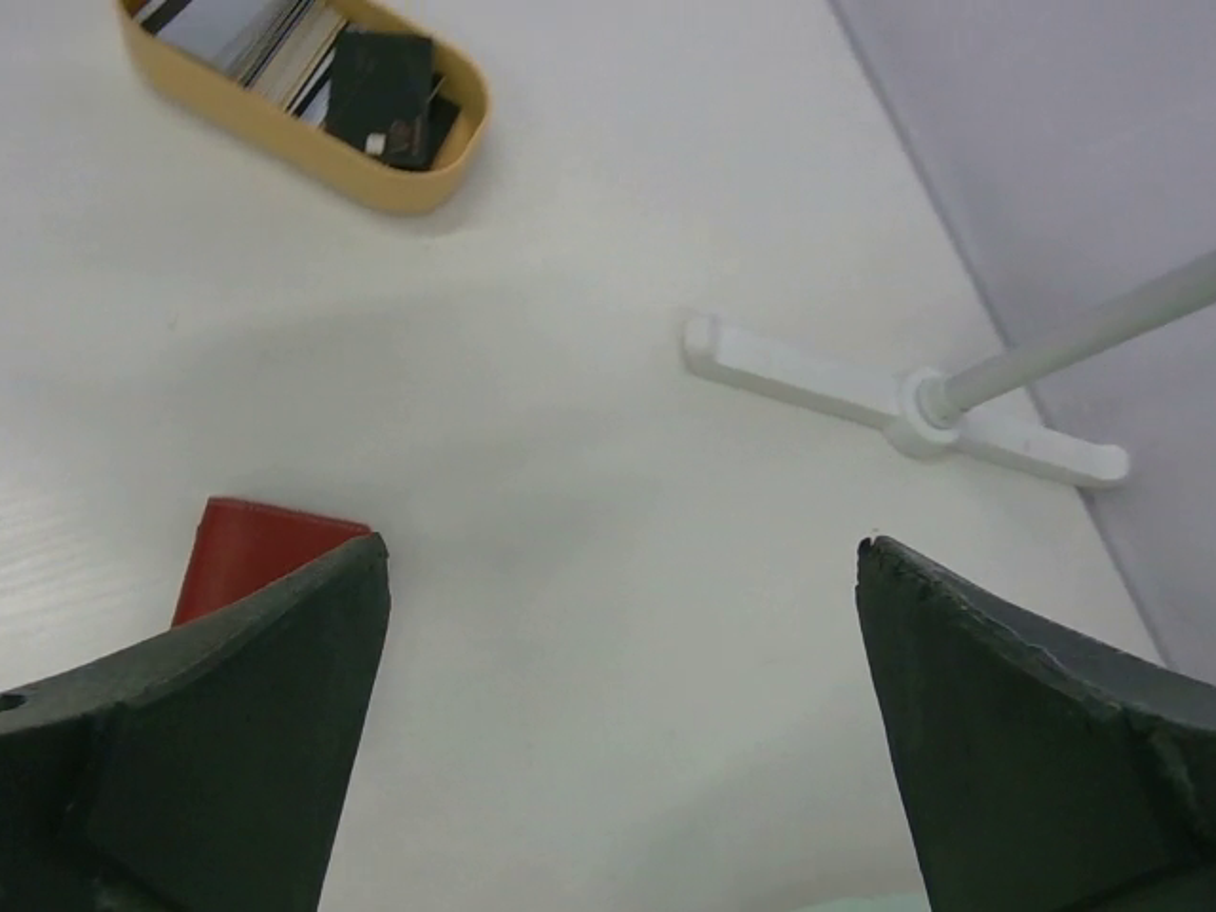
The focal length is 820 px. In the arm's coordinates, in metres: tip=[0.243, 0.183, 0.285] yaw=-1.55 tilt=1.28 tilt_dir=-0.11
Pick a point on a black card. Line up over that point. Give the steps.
Black card: pixel (382, 61)
Where the gripper would land: (394, 687)
Error right in the image ≈ -0.045 m
Error up in the image ≈ 0.329 m
Image right, in the arm's axes = (cos(yaw), sin(yaw)) = (cos(-1.55), sin(-1.55)) = (0.021, -1.000)
Image up, in the arm's axes = (-sin(yaw), cos(yaw)) = (1.000, 0.021)
Move = error right × image right + error up × image up = -0.045 × (0.021, -1.000) + 0.329 × (1.000, 0.021) = (0.328, 0.052) m
Goal = tip + move = (0.243, 0.183) + (0.328, 0.052) = (0.571, 0.235) m
Distance to move = √(0.328² + 0.052²) = 0.332 m
Lined up before the move (within 0.02 m)? 0.332 ≥ 0.02, so no
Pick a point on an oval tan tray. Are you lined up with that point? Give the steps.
Oval tan tray: pixel (394, 190)
Where the gripper would land: (394, 687)
Error right in the image ≈ -0.030 m
Error up in the image ≈ 0.256 m
Image right, in the arm's axes = (cos(yaw), sin(yaw)) = (cos(-1.55), sin(-1.55)) = (0.021, -1.000)
Image up, in the arm's axes = (-sin(yaw), cos(yaw)) = (1.000, 0.021)
Move = error right × image right + error up × image up = -0.030 × (0.021, -1.000) + 0.256 × (1.000, 0.021) = (0.255, 0.035) m
Goal = tip + move = (0.243, 0.183) + (0.255, 0.035) = (0.498, 0.218) m
Distance to move = √(0.255² + 0.035²) = 0.257 m
Lined up (within 0.02 m)? 0.257 ≥ 0.02, so no
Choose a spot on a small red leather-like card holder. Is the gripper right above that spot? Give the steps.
Small red leather-like card holder: pixel (261, 540)
Where the gripper would land: (394, 687)
Error right in the image ≈ -0.067 m
Error up in the image ≈ 0.057 m
Image right, in the arm's axes = (cos(yaw), sin(yaw)) = (cos(-1.55), sin(-1.55)) = (0.021, -1.000)
Image up, in the arm's axes = (-sin(yaw), cos(yaw)) = (1.000, 0.021)
Move = error right × image right + error up × image up = -0.067 × (0.021, -1.000) + 0.057 × (1.000, 0.021) = (0.056, 0.068) m
Goal = tip + move = (0.243, 0.183) + (0.056, 0.068) = (0.299, 0.251) m
Distance to move = √(0.056² + 0.068²) = 0.088 m
Lined up (within 0.02 m)? 0.088 ≥ 0.02, so no
